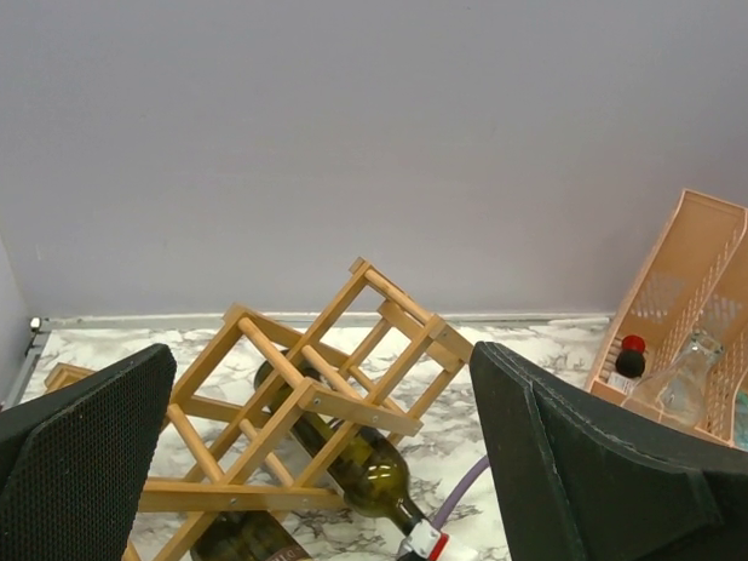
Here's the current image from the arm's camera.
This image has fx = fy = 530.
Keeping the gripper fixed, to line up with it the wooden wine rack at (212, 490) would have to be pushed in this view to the right.
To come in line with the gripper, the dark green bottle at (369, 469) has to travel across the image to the left.
